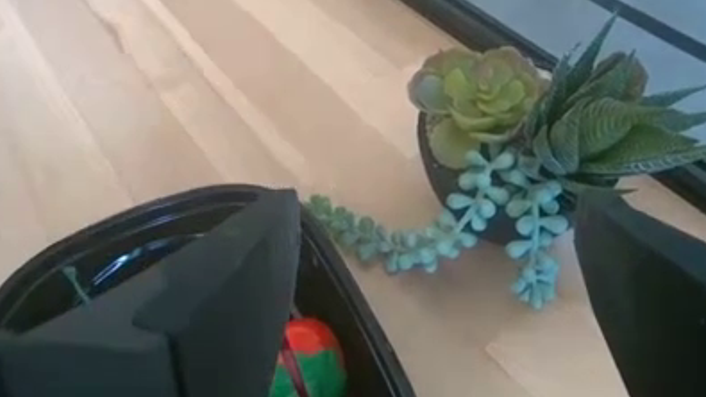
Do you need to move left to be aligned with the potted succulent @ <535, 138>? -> No
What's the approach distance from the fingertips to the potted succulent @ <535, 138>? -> 13.7 cm
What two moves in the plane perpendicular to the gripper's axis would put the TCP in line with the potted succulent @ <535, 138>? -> 5.2 cm right; 3.5 cm down
